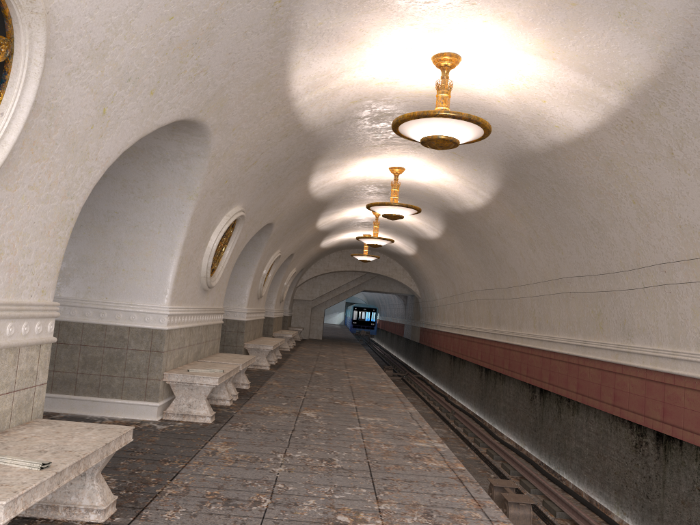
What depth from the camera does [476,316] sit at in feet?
52.1

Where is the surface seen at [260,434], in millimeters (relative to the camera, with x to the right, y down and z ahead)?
(-921, 1775, 6258)

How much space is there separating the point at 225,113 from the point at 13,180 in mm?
2592

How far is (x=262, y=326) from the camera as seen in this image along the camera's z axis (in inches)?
615

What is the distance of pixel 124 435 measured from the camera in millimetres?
3628

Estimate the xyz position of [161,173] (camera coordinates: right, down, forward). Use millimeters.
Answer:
(-1914, -907, 6162)

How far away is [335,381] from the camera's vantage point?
11518 mm

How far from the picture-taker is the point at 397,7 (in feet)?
16.8

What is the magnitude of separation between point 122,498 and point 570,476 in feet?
24.8

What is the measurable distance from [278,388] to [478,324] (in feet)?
24.3

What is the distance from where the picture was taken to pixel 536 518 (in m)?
7.96

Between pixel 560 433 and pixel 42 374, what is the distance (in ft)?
27.7

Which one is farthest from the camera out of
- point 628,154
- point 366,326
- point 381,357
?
point 366,326

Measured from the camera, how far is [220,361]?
8.29 metres

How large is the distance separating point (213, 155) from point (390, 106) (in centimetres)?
264

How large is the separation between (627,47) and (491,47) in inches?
50.5

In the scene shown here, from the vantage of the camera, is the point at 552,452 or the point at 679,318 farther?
the point at 552,452

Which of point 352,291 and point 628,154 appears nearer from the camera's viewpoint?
point 628,154

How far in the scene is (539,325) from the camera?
11056 millimetres

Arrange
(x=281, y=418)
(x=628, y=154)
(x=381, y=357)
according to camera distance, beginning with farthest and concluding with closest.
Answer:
(x=381, y=357) → (x=281, y=418) → (x=628, y=154)

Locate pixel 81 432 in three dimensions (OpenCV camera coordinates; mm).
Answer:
(-1560, 985, 3516)

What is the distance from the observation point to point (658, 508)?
22.7ft

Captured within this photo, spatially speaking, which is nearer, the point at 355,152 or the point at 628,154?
the point at 628,154
